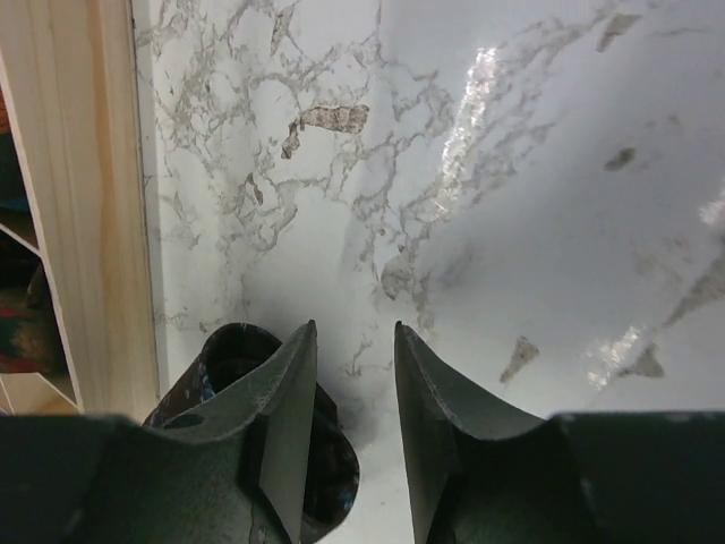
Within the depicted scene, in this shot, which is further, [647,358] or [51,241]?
[51,241]

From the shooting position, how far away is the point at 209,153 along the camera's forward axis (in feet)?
0.61

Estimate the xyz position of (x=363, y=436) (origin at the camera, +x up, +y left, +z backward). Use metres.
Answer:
(-0.077, -0.001, -0.207)

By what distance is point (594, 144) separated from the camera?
11.2cm

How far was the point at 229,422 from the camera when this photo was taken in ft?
0.24

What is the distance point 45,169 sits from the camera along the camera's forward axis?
0.18 m

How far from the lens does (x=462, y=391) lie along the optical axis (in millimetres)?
89

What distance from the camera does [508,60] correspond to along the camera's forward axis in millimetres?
115

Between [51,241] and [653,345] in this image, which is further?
[51,241]

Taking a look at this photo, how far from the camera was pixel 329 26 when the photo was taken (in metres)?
0.14

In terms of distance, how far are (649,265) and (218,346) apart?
0.16 meters

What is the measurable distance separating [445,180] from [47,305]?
0.20 meters

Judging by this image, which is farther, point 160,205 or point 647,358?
point 160,205

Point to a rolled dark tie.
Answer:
(221,367)

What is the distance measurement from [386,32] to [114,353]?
22.6cm

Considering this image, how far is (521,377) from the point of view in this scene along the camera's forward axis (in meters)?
0.15

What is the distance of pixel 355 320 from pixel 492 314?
57 mm

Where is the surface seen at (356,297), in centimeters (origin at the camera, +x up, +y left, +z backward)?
(-1.0, 0.2, -17.5)
